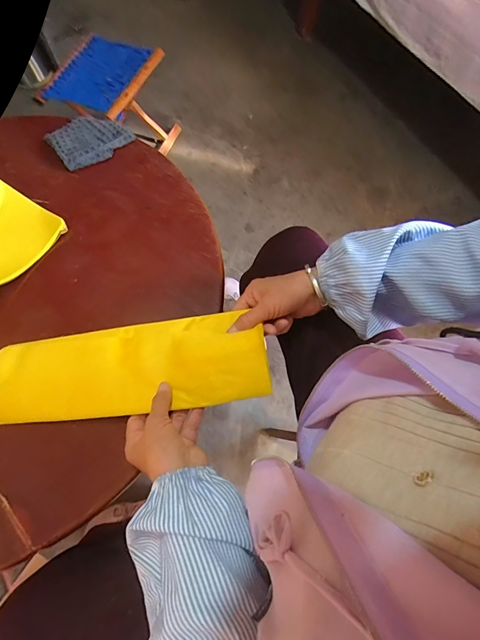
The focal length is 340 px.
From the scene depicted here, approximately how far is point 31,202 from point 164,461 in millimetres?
494

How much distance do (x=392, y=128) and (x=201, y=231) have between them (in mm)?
1190

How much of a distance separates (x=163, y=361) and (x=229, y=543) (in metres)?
0.217

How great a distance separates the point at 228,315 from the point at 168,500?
227 mm

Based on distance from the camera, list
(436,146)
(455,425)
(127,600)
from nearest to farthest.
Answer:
(455,425)
(127,600)
(436,146)

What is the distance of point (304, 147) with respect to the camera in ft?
4.129

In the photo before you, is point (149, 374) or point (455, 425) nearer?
point (455, 425)

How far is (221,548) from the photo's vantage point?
28.6cm

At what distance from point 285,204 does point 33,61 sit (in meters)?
1.257

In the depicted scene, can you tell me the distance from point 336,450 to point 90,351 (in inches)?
12.99

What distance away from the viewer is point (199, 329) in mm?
441

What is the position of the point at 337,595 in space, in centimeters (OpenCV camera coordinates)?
(4.8, 13.5, 16.8)

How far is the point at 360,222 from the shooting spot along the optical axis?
1229mm

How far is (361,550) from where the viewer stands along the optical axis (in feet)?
0.577

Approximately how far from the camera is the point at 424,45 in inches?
39.37

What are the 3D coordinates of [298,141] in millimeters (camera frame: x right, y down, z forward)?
(217, -666, 1276)

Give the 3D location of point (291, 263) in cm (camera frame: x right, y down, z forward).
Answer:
(8.7, -9.4, 57.6)

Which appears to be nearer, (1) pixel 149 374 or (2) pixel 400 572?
(2) pixel 400 572

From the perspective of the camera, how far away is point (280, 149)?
1.286 metres

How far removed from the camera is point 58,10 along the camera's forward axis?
5.146ft

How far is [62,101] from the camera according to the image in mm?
1009

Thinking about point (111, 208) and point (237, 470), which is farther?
point (237, 470)

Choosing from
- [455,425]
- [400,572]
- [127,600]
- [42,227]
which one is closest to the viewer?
[400,572]
